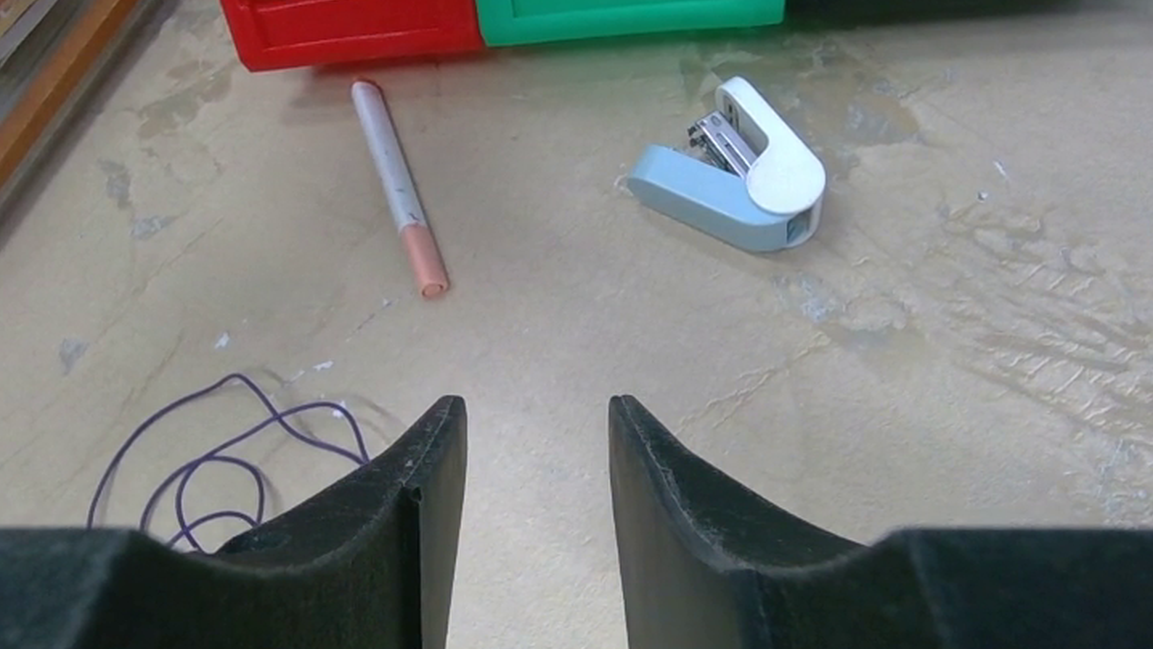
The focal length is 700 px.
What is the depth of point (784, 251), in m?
0.257
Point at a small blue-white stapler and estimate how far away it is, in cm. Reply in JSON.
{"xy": [741, 190], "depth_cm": 24.3}
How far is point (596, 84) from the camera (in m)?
0.305
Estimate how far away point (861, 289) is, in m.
0.245
